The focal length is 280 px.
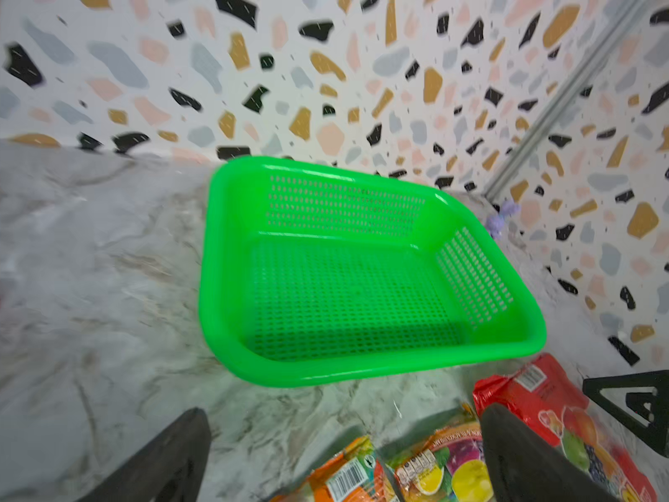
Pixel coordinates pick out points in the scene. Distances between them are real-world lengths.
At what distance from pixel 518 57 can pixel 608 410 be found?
1.809 feet

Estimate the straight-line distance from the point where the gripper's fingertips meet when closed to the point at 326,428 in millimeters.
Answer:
203

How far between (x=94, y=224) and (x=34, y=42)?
0.203 metres

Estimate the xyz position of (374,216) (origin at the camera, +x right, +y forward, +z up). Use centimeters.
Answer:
(6.1, 43.0, 4.8)

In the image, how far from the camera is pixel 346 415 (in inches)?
11.00

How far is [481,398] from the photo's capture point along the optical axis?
31.3cm

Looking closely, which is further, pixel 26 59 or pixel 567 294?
pixel 567 294

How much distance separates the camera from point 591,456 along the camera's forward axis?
0.901 ft

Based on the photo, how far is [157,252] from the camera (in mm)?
332

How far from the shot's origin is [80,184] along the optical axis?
36.1cm

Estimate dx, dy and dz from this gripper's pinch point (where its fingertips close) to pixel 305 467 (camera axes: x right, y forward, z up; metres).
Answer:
(-0.028, 0.148, -0.123)

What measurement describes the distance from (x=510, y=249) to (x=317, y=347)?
1.657 ft

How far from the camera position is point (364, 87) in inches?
18.87

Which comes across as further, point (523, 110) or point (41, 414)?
point (523, 110)

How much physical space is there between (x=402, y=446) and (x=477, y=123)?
1.947 ft

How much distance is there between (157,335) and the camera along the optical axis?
275mm

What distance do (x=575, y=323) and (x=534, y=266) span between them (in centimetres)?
12.9

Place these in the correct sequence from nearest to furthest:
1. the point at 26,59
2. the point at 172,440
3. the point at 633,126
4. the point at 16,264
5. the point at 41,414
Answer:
the point at 172,440, the point at 41,414, the point at 16,264, the point at 26,59, the point at 633,126

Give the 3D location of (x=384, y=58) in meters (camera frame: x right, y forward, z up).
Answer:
(0.081, 0.456, 0.285)

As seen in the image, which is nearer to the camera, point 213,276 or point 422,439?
point 213,276

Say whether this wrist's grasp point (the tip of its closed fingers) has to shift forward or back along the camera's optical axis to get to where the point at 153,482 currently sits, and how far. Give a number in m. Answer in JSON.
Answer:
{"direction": "back", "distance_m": 0.026}

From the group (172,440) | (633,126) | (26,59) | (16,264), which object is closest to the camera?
(172,440)

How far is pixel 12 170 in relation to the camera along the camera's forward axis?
0.344m

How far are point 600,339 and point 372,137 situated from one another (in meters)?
0.551

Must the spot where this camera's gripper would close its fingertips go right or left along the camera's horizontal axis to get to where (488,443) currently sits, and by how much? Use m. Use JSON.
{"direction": "right", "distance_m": 0.046}

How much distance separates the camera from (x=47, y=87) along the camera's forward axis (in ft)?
1.201

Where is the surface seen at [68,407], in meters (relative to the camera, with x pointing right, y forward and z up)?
(-0.206, 0.222, -0.114)
